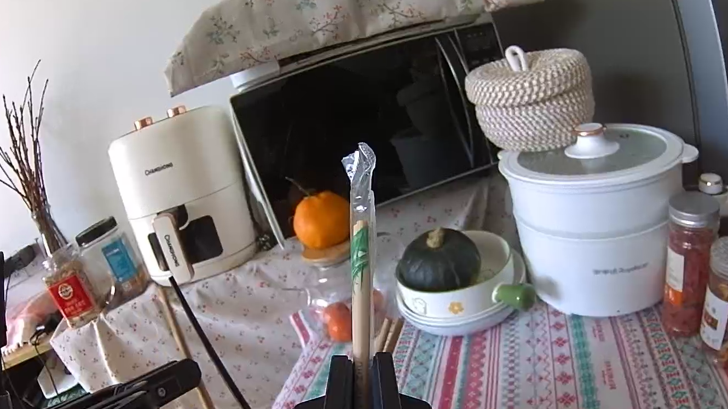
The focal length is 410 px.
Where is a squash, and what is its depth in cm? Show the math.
Pixel: (443, 259)
Opposite edges: (400, 259), (480, 259)
Apparent span = 480 - 400 = 80 px
Real span ≈ 10.1 cm
Depth = focal length · real span / apparent span = 410 · 10.1 / 80 = 51.8 cm
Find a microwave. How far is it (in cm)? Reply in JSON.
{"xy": [391, 91], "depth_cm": 60.5}
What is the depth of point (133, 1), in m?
0.705
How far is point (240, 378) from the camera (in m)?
0.755
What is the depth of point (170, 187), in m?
0.628
